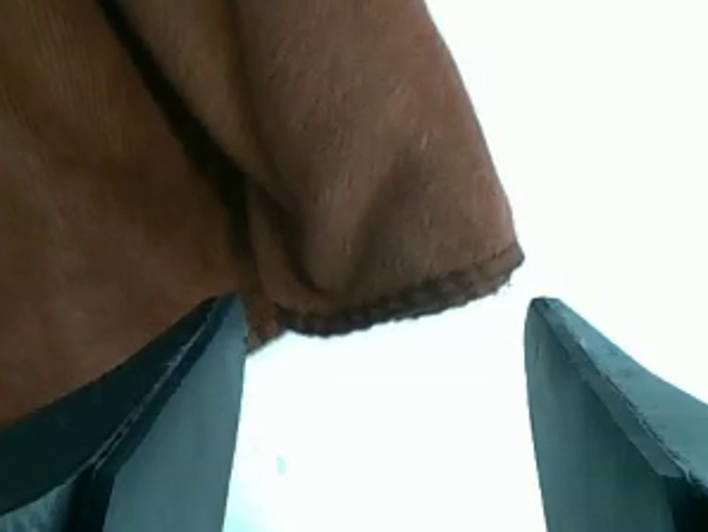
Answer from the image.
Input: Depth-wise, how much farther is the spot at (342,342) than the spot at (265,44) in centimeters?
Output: 7.0 cm
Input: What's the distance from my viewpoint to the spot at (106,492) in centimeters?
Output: 8.1 cm
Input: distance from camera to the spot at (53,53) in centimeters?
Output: 17.8 cm
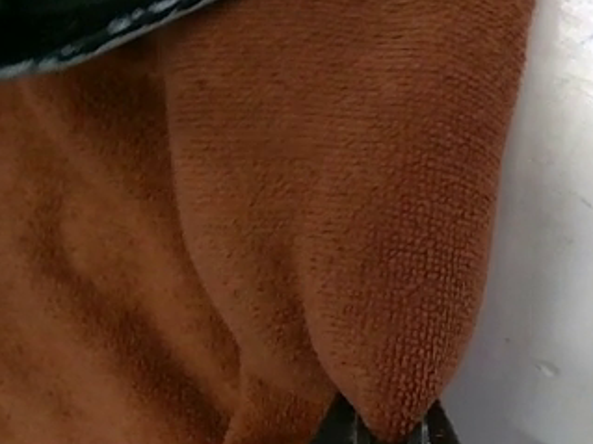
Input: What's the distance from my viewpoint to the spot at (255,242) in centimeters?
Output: 13.8 cm
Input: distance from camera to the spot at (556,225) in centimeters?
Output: 13.9 cm
